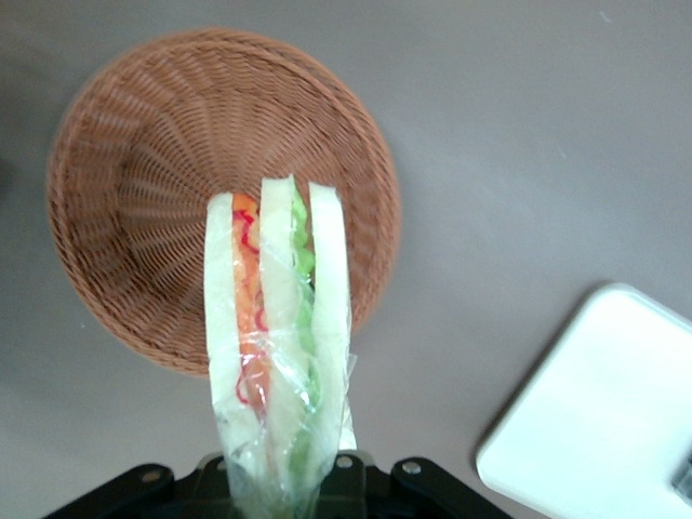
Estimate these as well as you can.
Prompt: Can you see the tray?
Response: Yes

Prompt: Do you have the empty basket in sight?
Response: Yes

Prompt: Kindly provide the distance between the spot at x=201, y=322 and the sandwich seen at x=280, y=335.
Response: Approx. 32.1 cm

